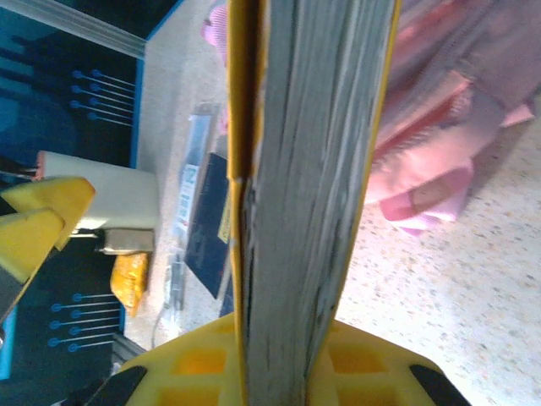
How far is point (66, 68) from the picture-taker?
29.96 inches

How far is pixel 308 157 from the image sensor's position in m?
0.048

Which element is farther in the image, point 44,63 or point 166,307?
point 44,63

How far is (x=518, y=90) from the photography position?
0.640 feet

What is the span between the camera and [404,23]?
0.225 m

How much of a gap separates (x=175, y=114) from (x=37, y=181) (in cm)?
42.9

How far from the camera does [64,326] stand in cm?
72.7

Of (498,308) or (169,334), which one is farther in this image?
(169,334)

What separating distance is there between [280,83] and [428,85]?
0.189 m

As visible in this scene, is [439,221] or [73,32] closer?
[439,221]

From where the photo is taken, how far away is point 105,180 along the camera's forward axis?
1.992 feet

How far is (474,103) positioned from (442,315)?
15.4 cm

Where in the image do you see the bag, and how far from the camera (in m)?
(439, 144), 0.202 m

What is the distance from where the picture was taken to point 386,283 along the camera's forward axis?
28.4cm

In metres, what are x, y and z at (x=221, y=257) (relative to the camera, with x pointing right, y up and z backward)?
(-0.068, -0.069, -0.450)

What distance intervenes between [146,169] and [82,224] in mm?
197

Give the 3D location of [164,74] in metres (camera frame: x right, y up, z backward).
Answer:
(-0.233, 0.285, -0.713)

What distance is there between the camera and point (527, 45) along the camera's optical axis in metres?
0.182
